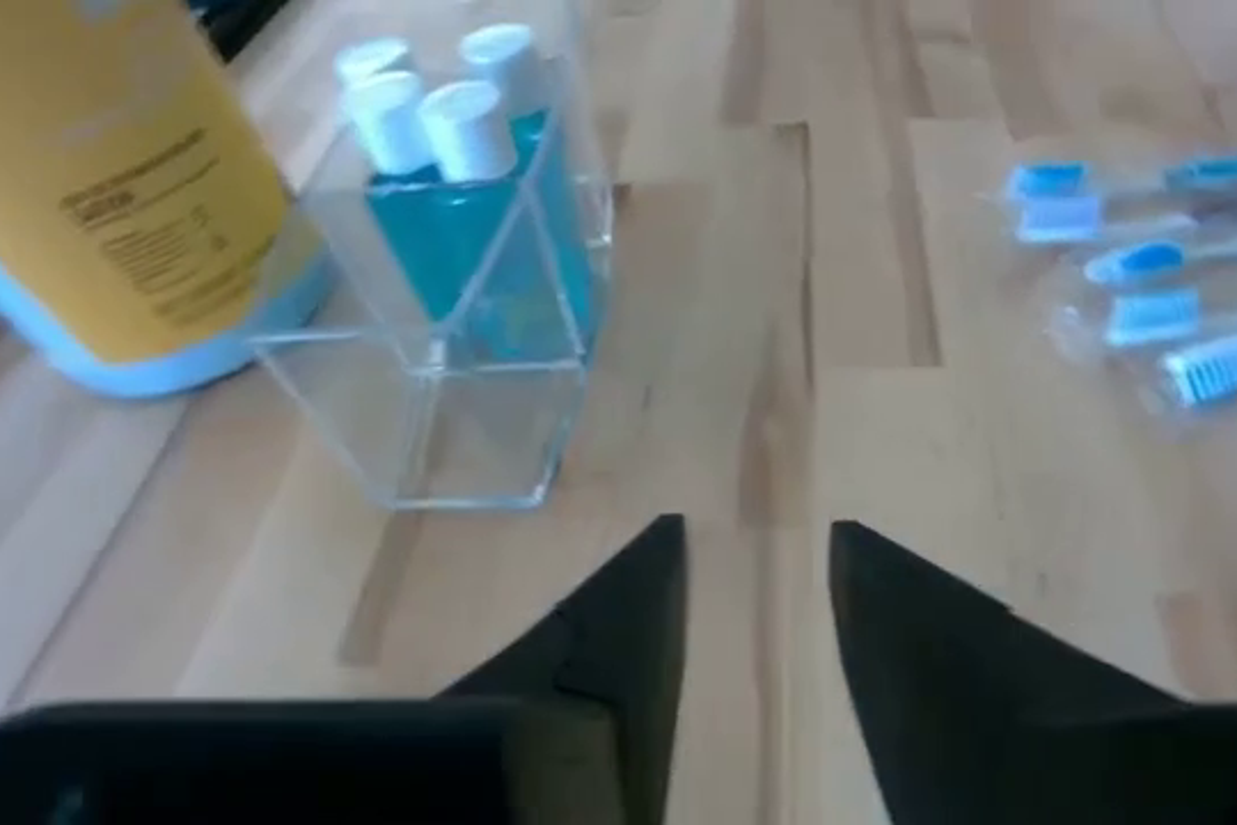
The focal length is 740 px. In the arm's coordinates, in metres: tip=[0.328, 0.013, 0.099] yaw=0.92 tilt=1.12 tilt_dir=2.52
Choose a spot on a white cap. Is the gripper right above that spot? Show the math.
White cap: at (463, 118)
Going straight down, the gripper lands at: (765, 771)
Gap right in the picture ≈ -0.069 m
Gap up in the picture ≈ 0.131 m
Picture right, in the arm's axes = (cos(yaw), sin(yaw)) = (cos(0.92), sin(0.92)) = (0.606, 0.796)
Picture up, in the arm's axes = (-sin(yaw), cos(yaw)) = (-0.796, 0.606)
Move = gap right × picture right + gap up × picture up = -0.069 × (0.606, 0.796) + 0.131 × (-0.796, 0.606) = (-0.146, 0.024) m
New position = tip + move = (0.328, 0.013) + (-0.146, 0.024) = (0.182, 0.037) m
Distance to move = √((-0.146)² + 0.024²) = 0.148 m
Lined up (within 0.02 m)? 0.148 ≥ 0.02, so no
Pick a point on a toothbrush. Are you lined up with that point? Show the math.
Toothbrush: at (1139, 262)
Going straight down, the gripper lands at: (765, 771)
Gap right in the picture ≈ 0.140 m
Gap up in the picture ≈ 0.153 m
Picture right, in the arm's axes = (cos(yaw), sin(yaw)) = (cos(0.92), sin(0.92)) = (0.606, 0.796)
Picture up, in the arm's axes = (-sin(yaw), cos(yaw)) = (-0.796, 0.606)
Move = gap right × picture right + gap up × picture up = 0.140 × (0.606, 0.796) + 0.153 × (-0.796, 0.606) = (-0.037, 0.204) m
New position = tip + move = (0.328, 0.013) + (-0.037, 0.204) = (0.291, 0.217) m
Distance to move = √((-0.037)² + 0.204²) = 0.207 m
Lined up (within 0.02 m)? 0.207 ≥ 0.02, so no
